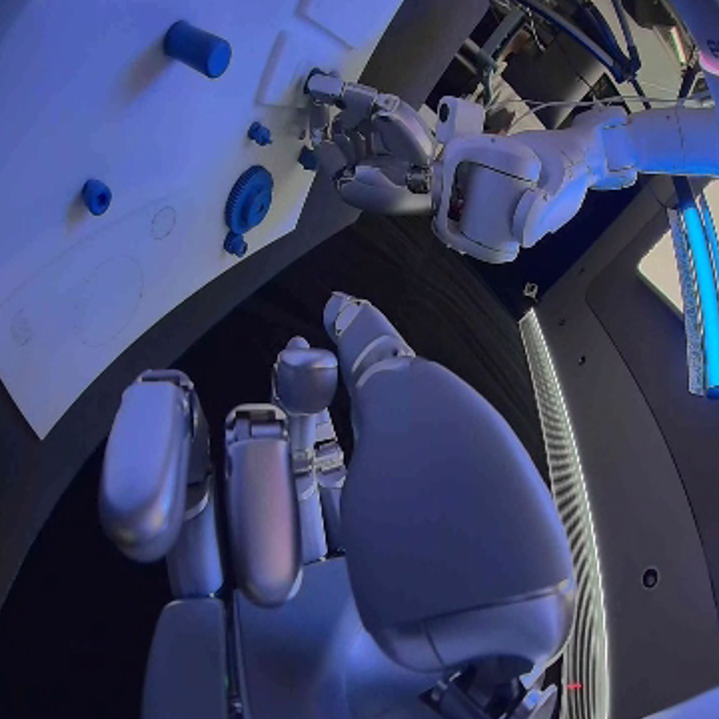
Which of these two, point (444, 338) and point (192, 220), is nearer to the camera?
point (192, 220)

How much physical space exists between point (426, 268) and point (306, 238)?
1.498 metres

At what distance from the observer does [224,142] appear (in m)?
0.180

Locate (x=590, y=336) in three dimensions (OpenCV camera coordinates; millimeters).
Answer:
(1953, -213, 1788)

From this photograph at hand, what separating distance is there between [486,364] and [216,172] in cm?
181.7

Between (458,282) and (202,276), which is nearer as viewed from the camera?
(202,276)

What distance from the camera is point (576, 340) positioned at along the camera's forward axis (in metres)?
1.916

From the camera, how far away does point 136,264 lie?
164 millimetres

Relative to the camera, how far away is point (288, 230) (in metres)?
0.412

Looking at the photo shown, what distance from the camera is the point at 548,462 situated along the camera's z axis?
1575 mm

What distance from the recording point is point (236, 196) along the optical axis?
22.6 centimetres

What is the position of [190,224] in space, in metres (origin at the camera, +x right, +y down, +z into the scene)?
(-0.147, -0.098, 0.202)

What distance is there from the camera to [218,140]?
0.569 ft

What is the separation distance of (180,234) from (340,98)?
171 mm

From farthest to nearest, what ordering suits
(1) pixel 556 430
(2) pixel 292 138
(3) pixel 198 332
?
(1) pixel 556 430, (3) pixel 198 332, (2) pixel 292 138

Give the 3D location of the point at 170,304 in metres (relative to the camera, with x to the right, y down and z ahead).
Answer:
(-0.189, -0.049, 0.233)

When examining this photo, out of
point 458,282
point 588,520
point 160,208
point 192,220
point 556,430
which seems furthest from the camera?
point 458,282

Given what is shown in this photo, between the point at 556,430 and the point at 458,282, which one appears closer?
the point at 556,430

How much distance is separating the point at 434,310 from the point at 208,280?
1509mm

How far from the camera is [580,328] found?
1.936 metres

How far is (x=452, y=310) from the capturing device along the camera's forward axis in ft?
5.839

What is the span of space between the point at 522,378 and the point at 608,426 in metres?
0.789

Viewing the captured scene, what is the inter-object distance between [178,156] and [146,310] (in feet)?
0.379
